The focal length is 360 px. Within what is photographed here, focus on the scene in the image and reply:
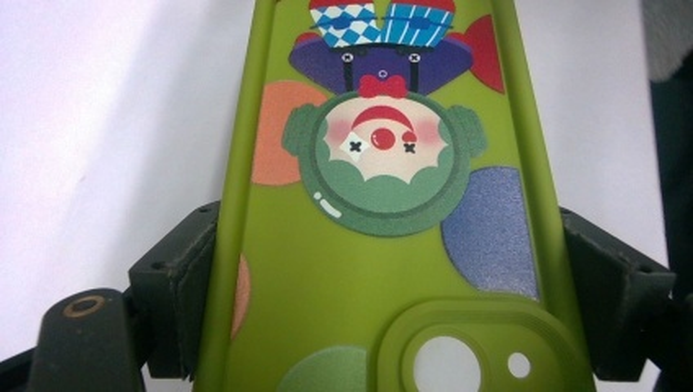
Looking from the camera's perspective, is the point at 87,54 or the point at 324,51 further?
the point at 87,54

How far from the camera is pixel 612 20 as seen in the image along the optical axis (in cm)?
19.4

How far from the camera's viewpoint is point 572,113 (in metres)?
0.175

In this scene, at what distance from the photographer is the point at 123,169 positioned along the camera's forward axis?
0.525 ft

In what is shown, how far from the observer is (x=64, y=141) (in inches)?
6.44

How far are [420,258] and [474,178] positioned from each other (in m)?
0.021

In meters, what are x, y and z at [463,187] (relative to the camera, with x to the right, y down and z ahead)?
(0.025, -0.002, 0.075)

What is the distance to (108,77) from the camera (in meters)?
0.175

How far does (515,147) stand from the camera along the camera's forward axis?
7.8cm

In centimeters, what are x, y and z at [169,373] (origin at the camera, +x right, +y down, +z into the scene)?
(-3.2, 3.2, 6.3)

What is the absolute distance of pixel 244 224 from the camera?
7.2 cm

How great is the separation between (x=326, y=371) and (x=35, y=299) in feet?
0.478

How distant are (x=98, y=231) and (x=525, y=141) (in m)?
0.165

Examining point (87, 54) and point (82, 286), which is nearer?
point (82, 286)

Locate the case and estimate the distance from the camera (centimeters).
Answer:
[376,245], 7.1 centimeters

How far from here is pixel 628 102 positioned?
0.178 meters

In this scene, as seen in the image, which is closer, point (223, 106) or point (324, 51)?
point (324, 51)

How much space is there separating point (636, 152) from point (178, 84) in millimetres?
225
